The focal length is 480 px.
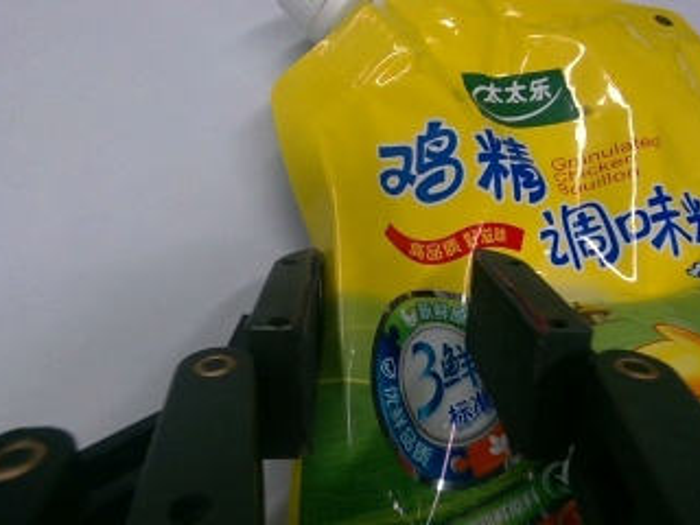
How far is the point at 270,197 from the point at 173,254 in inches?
1.10

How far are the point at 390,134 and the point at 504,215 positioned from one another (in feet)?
0.12

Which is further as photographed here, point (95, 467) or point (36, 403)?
point (36, 403)

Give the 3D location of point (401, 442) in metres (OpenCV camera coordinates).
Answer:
(0.010, 0.034, 0.089)

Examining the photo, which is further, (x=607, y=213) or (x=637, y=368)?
(x=607, y=213)

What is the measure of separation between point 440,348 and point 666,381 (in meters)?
0.04

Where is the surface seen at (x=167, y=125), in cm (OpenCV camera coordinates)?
(-5.0, -3.7, 12.9)

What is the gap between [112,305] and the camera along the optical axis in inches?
4.24

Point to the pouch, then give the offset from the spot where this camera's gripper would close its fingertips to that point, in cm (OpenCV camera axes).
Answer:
(567, 165), offset (5.0, -3.4, 1.5)

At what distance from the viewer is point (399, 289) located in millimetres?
105

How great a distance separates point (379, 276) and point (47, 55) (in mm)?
117

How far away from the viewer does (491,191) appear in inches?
4.79

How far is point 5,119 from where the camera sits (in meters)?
0.12

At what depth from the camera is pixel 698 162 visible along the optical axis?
0.434 feet

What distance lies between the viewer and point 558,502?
0.240 feet

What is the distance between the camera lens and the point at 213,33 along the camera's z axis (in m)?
0.14

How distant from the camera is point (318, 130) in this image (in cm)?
11.6

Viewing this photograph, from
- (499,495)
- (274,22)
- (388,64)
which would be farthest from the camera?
(274,22)
